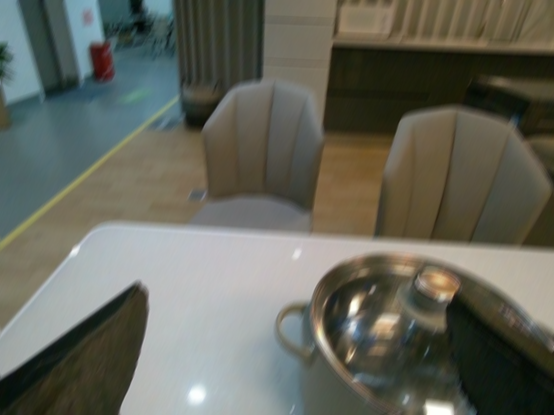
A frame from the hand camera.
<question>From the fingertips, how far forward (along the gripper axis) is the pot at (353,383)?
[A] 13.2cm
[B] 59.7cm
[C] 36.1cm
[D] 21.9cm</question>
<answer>[A]</answer>
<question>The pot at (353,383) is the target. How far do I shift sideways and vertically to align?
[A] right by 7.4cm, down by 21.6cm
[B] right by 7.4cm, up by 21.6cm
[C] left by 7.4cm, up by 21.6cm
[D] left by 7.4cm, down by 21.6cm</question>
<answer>[A]</answer>
